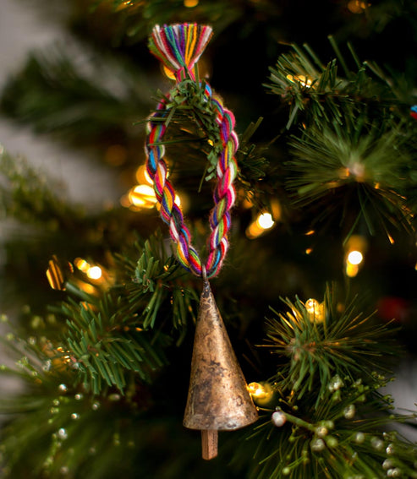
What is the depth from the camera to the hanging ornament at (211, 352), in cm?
26.9
